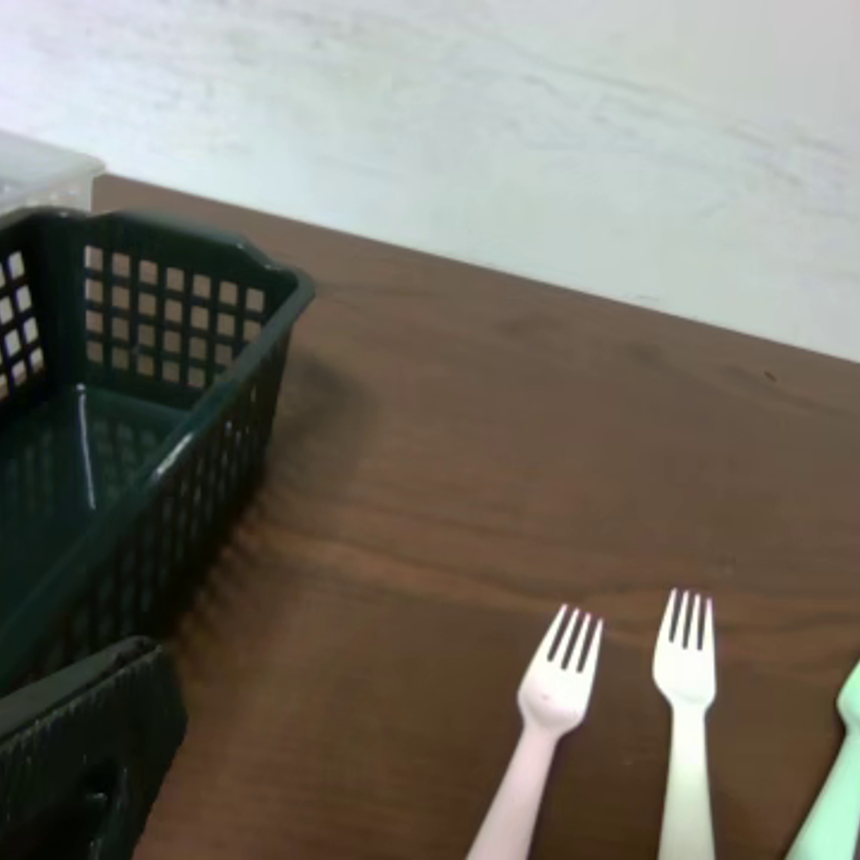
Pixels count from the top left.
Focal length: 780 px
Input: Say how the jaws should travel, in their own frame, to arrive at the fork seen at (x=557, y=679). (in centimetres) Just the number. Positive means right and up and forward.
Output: (0.7, -13.8, 15.6)
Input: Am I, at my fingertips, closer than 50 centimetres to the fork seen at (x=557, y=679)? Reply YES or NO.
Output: YES
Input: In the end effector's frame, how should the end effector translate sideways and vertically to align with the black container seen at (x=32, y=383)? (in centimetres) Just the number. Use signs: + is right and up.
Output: (-22.5, -5.3)
